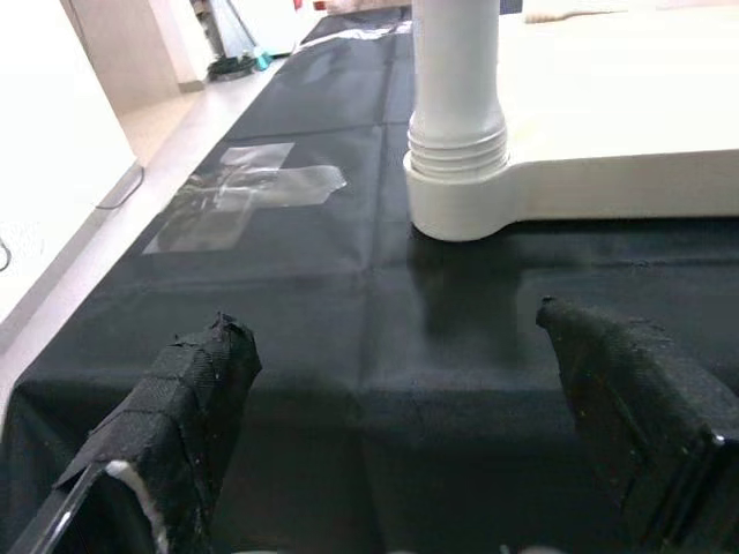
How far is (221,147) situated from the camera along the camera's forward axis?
0.437 metres

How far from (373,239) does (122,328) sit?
0.473ft

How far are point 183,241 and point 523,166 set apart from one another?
21.6cm

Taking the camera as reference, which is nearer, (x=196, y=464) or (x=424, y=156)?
(x=196, y=464)

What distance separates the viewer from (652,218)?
0.836 ft

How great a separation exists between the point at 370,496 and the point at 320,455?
3.1 centimetres

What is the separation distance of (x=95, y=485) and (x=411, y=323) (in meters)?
0.172

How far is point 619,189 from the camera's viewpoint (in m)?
0.242

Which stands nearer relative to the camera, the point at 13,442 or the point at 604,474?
the point at 604,474

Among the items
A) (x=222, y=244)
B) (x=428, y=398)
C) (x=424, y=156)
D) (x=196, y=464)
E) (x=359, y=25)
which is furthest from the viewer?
(x=359, y=25)

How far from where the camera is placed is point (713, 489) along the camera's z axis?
0.060 meters

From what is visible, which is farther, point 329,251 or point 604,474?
point 329,251

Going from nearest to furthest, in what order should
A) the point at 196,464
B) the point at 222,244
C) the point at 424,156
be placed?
the point at 196,464 → the point at 424,156 → the point at 222,244

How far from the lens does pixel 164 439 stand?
0.063 m

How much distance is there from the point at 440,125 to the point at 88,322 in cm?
21.2

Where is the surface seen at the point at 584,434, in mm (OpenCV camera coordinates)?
(39, 28, 87)

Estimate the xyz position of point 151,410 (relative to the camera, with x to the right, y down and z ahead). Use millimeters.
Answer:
(-31, 18, 66)

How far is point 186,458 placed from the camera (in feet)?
0.222

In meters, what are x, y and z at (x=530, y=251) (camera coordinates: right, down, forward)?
(0.082, -0.017, 0.249)

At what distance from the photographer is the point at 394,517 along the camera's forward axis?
218 mm

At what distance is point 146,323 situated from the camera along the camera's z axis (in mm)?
244

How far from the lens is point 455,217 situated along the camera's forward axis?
25.5 centimetres

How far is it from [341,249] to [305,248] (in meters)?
0.023
